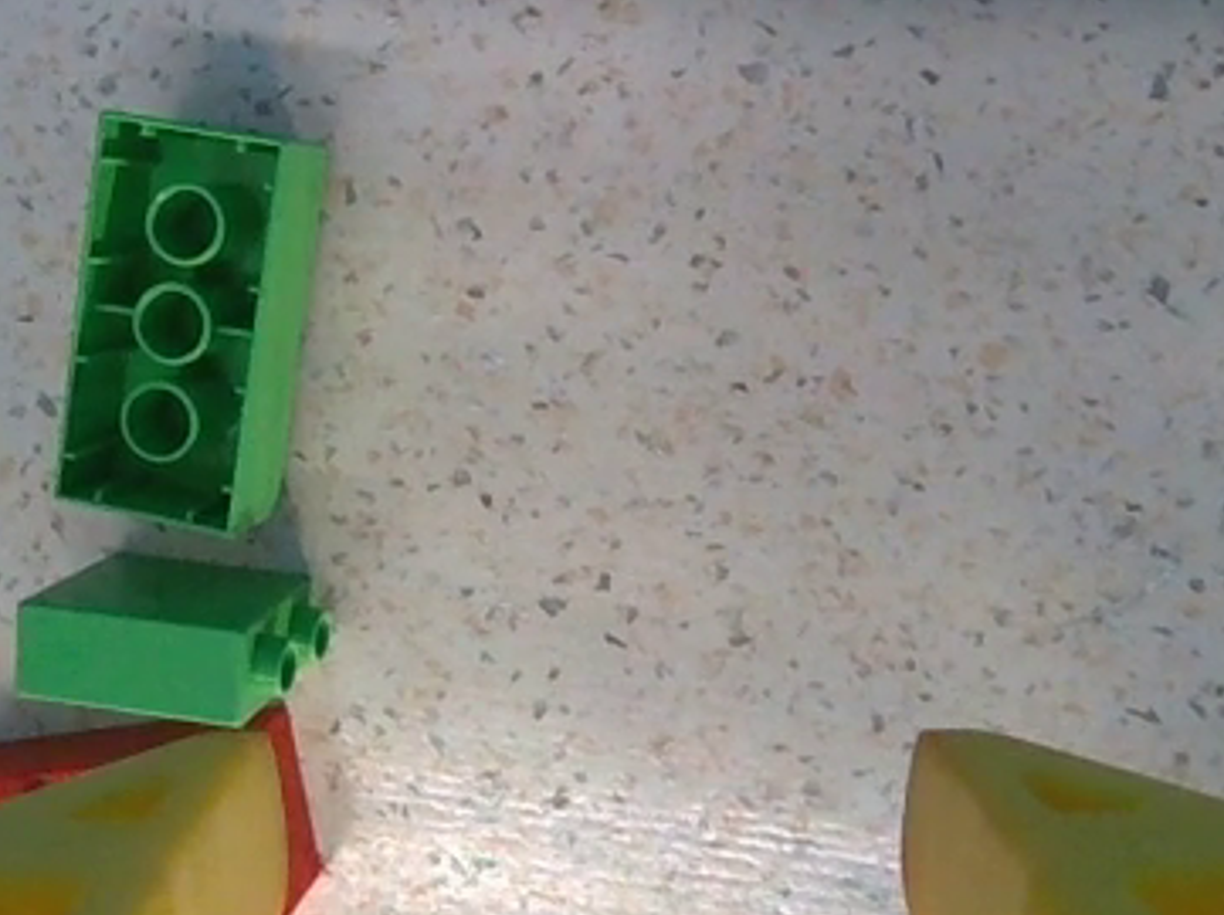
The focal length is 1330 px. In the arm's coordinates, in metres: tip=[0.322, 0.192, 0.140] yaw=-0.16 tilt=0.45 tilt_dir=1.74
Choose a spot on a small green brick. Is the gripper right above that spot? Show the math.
Small green brick: at (164, 645)
Going straight down, the gripper lands at: (706, 490)
Gap right in the image ≈ -0.081 m
Gap up in the image ≈ -0.020 m
Image right, in the arm's axes = (cos(yaw), sin(yaw)) = (cos(-0.16), sin(-0.16)) = (0.987, -0.159)
Image up, in the arm's axes = (-sin(yaw), cos(yaw)) = (0.159, 0.987)
Move = gap right * image right + gap up * image up = -0.081 * (0.987, -0.159) + (-0.020) * (0.159, 0.987) = (-0.083, -0.007) m
New position = tip + move = (0.322, 0.192) + (-0.083, -0.007) = (0.239, 0.185) m
Length of the move = sqrt((-0.083)^2 + (-0.007)^2) = 0.083 m
Lined up (within 0.02 m)? 0.083 >= 0.02, so no
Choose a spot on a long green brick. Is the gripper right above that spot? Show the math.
Long green brick: at (184, 320)
Going straight down, the gripper lands at: (706, 490)
Gap right in the image ≈ -0.084 m
Gap up in the image ≈ 0.029 m
Image right, in the arm's axes = (cos(yaw), sin(yaw)) = (cos(-0.16), sin(-0.16)) = (0.987, -0.159)
Image up, in the arm's axes = (-sin(yaw), cos(yaw)) = (0.159, 0.987)
Move = gap right * image right + gap up * image up = -0.084 * (0.987, -0.159) + 0.029 * (0.159, 0.987) = (-0.078, 0.042) m
New position = tip + move = (0.322, 0.192) + (-0.078, 0.042) = (0.244, 0.234) m
Length of the move = sqrt((-0.078)^2 + 0.042^2) = 0.089 m
Lined up (within 0.02 m)? 0.089 >= 0.02, so no
